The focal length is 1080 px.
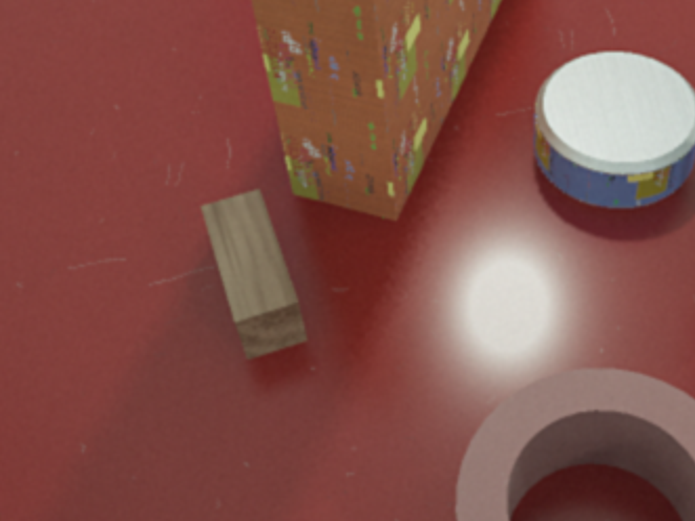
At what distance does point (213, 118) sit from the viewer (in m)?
0.606

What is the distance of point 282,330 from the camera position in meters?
0.504

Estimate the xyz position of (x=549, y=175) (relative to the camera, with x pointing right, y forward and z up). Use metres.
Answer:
(0.103, 0.550, 0.043)

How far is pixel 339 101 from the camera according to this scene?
0.493 metres

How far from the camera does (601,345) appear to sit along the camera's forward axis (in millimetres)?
497

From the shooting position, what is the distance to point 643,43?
0.610m

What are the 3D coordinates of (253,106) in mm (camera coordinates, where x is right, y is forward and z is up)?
(-53, 609, 86)

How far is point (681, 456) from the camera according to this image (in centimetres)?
41.9

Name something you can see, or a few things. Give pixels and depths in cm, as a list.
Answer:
- can [616,129]: 52.7 cm
- block [255,274]: 50.1 cm

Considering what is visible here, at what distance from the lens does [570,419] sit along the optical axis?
16.89 inches

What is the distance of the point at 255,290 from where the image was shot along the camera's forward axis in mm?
496
